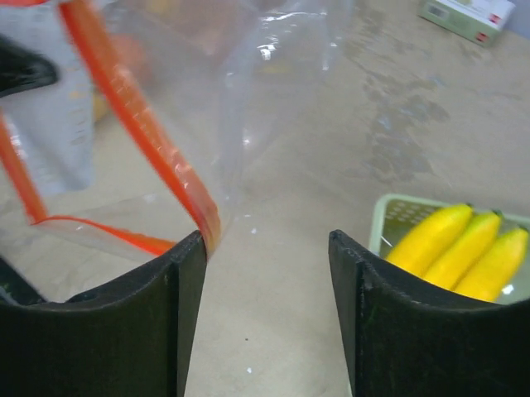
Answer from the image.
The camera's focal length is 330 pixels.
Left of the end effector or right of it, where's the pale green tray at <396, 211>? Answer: right
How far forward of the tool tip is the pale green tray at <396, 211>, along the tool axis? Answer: 139mm
